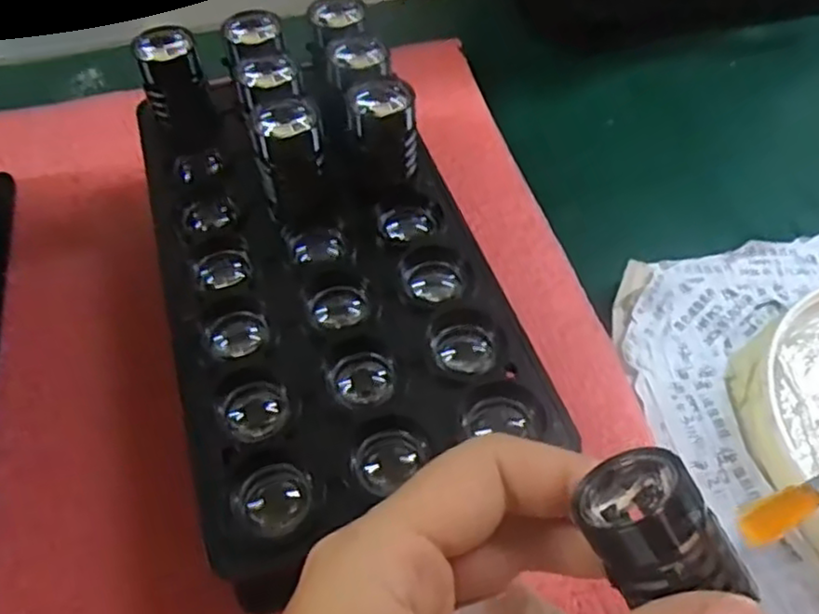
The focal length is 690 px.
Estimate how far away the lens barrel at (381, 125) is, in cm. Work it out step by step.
Opposite edges: (377, 78), (389, 186)
Real size ≈ 3.7 cm
Size in pixels = √((389 − 377)² + (186 − 78)²) = 109 px
Distance = focal length × real size ÷ size in pixels = 690 × 3.7 ÷ 109 = 23.4 cm
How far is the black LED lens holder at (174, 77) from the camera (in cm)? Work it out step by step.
Opposite edges: (158, 26), (193, 142)
Real size ≈ 4.4 cm
Size in pixels = √((193 − 158)² + (142 − 26)²) = 121 px
Distance = focal length × real size ÷ size in pixels = 690 × 4.4 ÷ 121 = 25.1 cm
